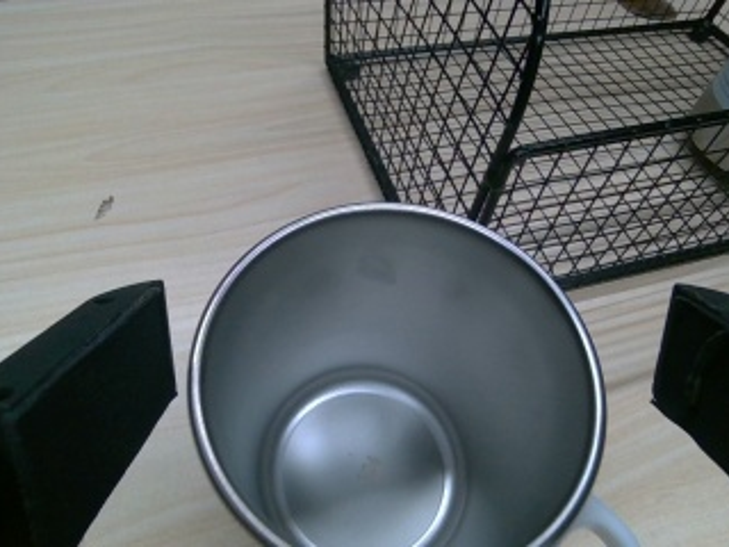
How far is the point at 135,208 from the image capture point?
25.2 cm

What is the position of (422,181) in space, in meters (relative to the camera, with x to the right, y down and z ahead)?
(0.032, -0.051, 0.275)

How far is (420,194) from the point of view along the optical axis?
26.7 cm

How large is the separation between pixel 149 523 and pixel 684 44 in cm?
47.7

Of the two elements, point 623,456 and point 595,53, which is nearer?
point 623,456

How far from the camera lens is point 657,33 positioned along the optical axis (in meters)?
0.391

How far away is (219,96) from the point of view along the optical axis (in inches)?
12.14

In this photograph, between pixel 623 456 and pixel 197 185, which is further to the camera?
pixel 197 185

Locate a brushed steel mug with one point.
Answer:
(395, 377)

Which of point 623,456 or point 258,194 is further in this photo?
point 258,194

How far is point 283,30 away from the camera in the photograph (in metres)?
0.357

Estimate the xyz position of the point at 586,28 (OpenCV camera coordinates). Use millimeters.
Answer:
(177, -196, 391)

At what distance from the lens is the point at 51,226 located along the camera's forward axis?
9.52 inches

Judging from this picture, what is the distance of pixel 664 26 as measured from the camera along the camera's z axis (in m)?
0.388

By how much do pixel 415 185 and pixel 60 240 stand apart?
7.11 inches

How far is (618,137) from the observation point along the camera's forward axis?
157 mm

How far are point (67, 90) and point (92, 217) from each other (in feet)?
0.362

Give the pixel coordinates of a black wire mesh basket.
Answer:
(525, 137)

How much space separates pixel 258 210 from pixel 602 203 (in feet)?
0.622
